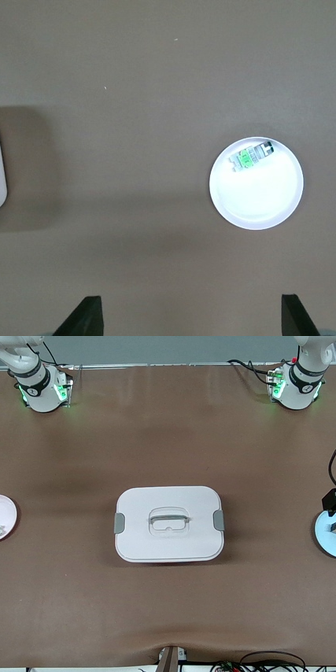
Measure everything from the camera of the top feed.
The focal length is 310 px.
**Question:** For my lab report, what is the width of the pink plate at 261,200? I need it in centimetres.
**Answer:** 18.4 centimetres.

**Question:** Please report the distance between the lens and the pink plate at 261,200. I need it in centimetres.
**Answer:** 61.7 centimetres.

